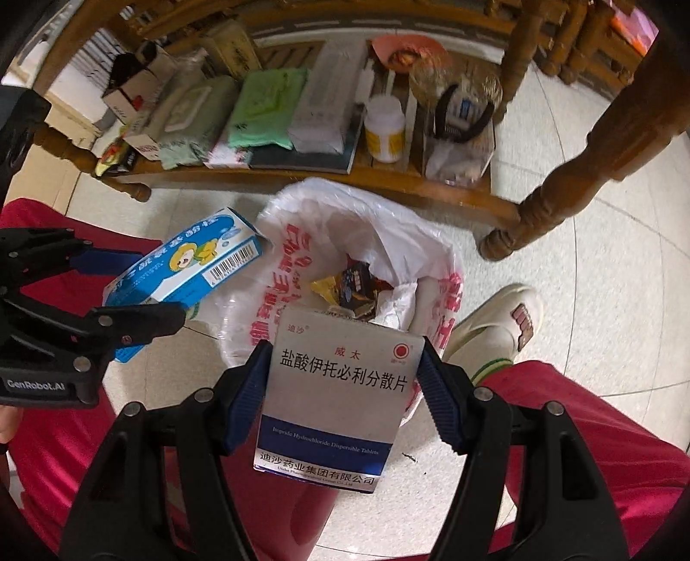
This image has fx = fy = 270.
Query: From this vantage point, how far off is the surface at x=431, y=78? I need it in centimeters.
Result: About 29 centimeters from the camera.
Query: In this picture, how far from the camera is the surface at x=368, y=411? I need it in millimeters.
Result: Around 100 millimeters.
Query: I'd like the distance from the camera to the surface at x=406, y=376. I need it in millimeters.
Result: Looks like 101 millimeters.
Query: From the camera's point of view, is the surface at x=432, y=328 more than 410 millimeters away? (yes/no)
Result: no
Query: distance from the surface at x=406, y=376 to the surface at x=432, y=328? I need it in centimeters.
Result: It comes to 19 centimeters.
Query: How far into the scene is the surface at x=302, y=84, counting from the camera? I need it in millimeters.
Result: About 306 millimeters.
